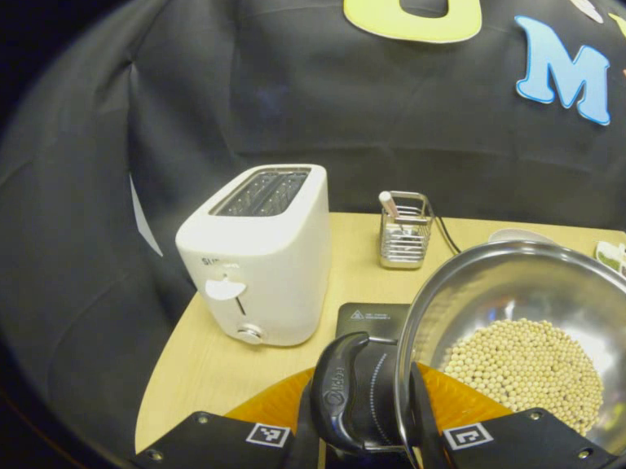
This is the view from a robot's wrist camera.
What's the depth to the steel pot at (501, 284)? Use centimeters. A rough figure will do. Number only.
18
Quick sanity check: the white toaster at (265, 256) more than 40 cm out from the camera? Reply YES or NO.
NO
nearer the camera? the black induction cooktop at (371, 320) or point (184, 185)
black induction cooktop at (371, 320)
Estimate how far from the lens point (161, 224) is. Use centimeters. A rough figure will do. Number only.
66
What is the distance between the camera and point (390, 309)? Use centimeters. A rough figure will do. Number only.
28
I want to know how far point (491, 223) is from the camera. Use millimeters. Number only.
524
